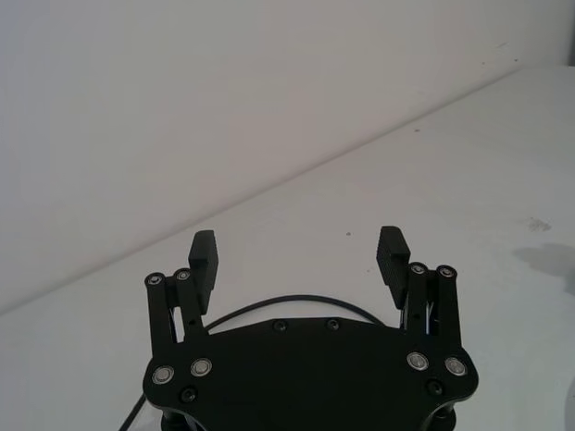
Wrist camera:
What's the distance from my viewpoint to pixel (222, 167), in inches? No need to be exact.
19 in

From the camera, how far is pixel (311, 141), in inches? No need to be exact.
22 in

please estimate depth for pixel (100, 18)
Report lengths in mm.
357 mm

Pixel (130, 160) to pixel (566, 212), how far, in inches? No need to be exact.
19 in

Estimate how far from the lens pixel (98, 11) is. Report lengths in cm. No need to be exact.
35 cm

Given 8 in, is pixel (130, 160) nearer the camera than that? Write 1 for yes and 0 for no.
0

